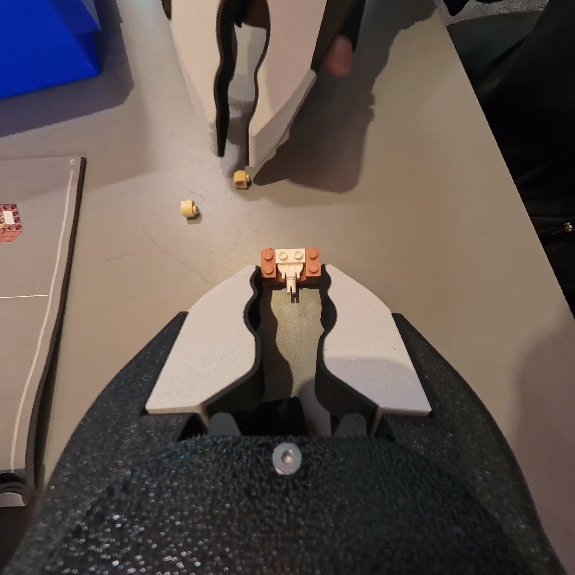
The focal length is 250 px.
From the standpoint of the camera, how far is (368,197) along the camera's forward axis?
0.520 ft

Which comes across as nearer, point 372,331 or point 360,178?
point 372,331

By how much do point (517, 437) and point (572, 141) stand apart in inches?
6.79

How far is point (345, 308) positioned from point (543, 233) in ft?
0.547

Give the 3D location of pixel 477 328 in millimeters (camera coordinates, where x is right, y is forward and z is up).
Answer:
(107, 138, -23)

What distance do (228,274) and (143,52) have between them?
0.614 ft

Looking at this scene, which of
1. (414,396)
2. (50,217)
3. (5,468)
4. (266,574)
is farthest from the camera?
(50,217)

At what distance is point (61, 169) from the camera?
0.540 ft

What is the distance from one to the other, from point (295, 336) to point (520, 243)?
0.482 ft

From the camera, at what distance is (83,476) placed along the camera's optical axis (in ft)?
0.164

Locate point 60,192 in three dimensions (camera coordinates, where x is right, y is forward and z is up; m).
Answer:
(-0.144, 0.161, 0.060)

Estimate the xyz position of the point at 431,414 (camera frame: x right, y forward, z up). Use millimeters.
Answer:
(35, 60, -31)

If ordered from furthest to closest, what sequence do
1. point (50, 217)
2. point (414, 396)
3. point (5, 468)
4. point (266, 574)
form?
1. point (50, 217)
2. point (5, 468)
3. point (414, 396)
4. point (266, 574)

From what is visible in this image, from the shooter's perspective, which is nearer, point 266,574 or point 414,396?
point 266,574

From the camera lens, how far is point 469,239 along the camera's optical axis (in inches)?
5.90

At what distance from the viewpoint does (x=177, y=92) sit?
18.0cm

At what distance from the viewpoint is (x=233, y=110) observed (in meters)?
0.176

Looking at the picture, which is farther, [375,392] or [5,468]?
[5,468]

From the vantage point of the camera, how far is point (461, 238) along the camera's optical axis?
15.0 cm

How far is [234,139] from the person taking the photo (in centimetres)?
17.0

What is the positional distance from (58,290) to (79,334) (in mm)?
29

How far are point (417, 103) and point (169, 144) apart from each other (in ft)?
0.573

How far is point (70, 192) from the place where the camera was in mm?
160
